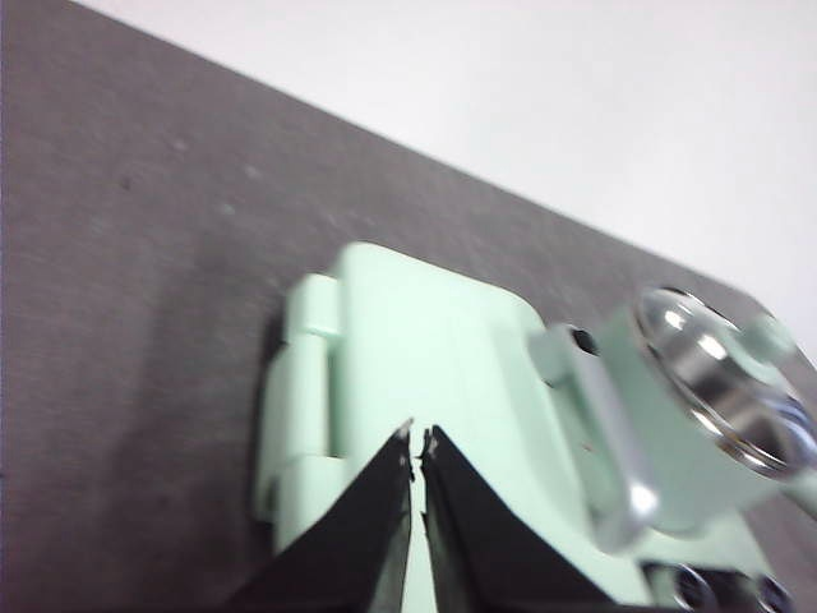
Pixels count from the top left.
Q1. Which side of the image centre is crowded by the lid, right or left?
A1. right

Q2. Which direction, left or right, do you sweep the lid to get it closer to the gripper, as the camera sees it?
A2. left

